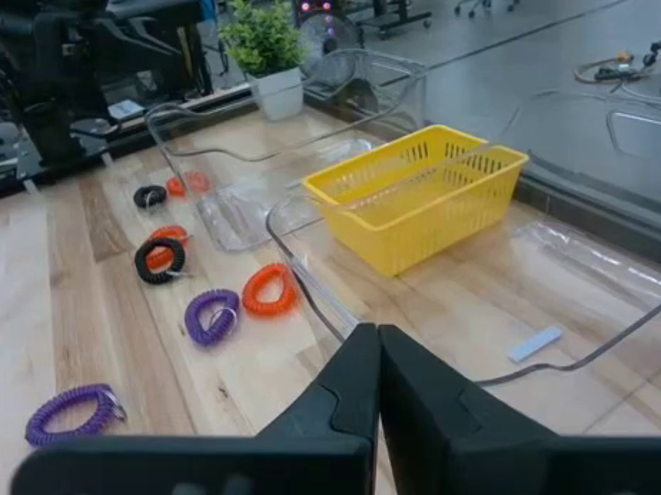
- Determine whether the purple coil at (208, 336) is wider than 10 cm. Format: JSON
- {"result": false}
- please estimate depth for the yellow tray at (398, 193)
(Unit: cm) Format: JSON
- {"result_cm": 44.2}
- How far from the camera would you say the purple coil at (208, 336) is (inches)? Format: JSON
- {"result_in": 13.2}
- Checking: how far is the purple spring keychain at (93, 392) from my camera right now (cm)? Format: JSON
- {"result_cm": 31.3}
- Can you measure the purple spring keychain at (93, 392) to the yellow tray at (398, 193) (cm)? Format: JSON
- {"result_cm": 30.1}
